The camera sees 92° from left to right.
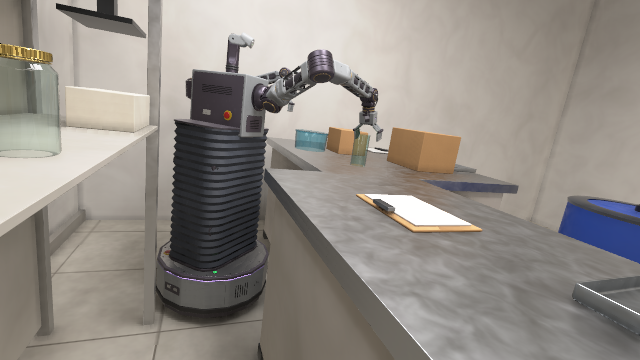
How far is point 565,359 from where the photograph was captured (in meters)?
0.361

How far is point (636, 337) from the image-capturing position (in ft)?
1.392

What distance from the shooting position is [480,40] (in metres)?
3.389

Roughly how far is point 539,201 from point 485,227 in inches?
172.09

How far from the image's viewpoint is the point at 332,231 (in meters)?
0.659

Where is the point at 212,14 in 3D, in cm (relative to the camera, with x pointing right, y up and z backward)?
(-85.8, 132.1, -245.8)

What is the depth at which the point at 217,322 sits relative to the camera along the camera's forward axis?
1555 mm

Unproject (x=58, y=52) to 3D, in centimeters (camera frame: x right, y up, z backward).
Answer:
(-169.8, 82.8, -200.0)

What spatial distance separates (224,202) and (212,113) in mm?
447

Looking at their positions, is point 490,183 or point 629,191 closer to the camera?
point 490,183

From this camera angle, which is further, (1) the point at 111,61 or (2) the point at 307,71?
(1) the point at 111,61

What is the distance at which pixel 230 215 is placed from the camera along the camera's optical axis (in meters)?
1.561

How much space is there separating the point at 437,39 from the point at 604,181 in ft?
8.665

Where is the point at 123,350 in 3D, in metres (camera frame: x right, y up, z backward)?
(-0.838, -0.727, -1.314)

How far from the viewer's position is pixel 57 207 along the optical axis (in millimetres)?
2104

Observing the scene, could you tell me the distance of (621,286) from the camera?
554 mm

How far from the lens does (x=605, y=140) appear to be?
3654mm

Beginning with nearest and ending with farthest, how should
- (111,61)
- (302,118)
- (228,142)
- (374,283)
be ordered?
1. (374,283)
2. (228,142)
3. (111,61)
4. (302,118)

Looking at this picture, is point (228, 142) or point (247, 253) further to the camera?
point (247, 253)

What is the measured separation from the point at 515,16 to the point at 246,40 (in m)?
3.431

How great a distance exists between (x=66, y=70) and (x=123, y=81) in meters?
0.339

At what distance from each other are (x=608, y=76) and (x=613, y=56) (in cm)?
22.8

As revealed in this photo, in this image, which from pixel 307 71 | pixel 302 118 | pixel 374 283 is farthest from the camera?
pixel 302 118
